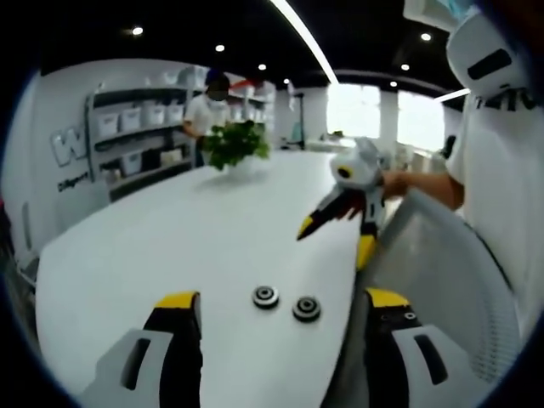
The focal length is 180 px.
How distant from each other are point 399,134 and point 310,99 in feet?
8.767

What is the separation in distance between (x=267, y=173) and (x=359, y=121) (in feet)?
14.419

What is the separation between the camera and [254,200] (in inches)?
26.62

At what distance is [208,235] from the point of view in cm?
46.0

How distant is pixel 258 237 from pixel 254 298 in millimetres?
203

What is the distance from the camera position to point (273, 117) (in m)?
4.248

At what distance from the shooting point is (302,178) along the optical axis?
95.0cm

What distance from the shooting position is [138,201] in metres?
0.726

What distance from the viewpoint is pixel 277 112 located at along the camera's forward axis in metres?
4.707

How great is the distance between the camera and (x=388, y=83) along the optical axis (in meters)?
3.313

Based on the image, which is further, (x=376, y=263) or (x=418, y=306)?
(x=376, y=263)

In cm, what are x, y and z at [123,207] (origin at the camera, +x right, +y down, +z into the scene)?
(-77.3, -0.8, 66.3)

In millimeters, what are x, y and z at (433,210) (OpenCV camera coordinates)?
(244, 2, 207)

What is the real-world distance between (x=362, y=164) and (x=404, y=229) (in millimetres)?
142

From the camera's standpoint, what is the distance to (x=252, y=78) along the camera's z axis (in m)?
3.464

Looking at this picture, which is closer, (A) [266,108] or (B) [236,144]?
(B) [236,144]

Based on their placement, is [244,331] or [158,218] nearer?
[244,331]

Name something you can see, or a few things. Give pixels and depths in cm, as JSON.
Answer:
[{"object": "potted plant", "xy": [234, 144], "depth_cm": 80.4}]
